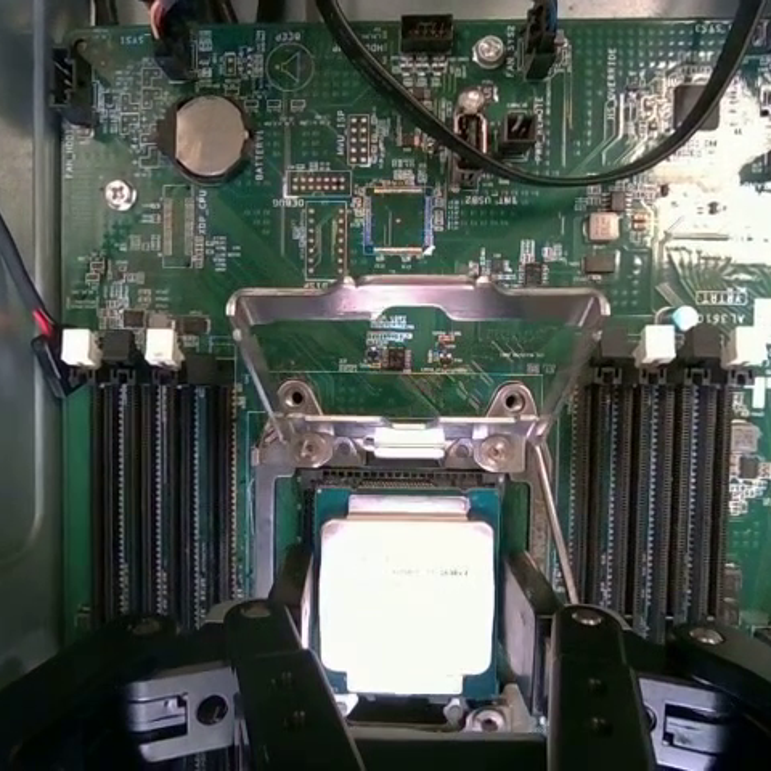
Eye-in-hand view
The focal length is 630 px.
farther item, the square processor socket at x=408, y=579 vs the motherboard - The motherboard
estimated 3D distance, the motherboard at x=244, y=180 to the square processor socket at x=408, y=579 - 4 inches
